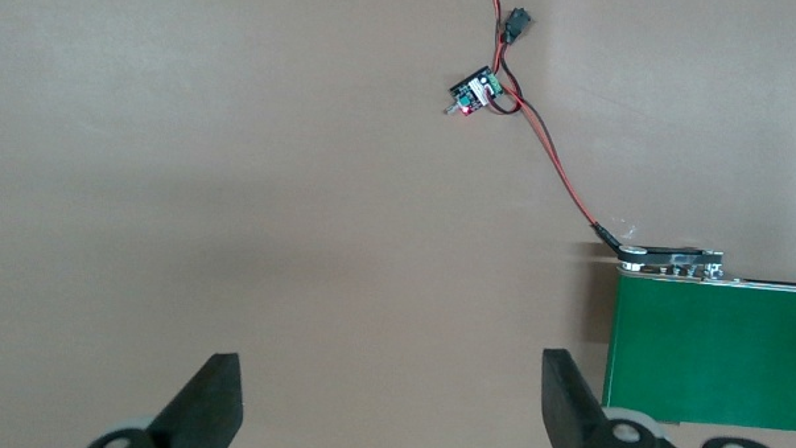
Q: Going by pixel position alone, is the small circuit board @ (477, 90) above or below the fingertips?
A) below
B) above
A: B
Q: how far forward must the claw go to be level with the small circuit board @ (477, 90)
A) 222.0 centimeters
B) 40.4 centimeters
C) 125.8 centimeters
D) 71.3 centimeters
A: B
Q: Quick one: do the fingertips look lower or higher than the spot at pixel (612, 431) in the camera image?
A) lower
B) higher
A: B
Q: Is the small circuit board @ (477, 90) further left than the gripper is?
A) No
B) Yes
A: A
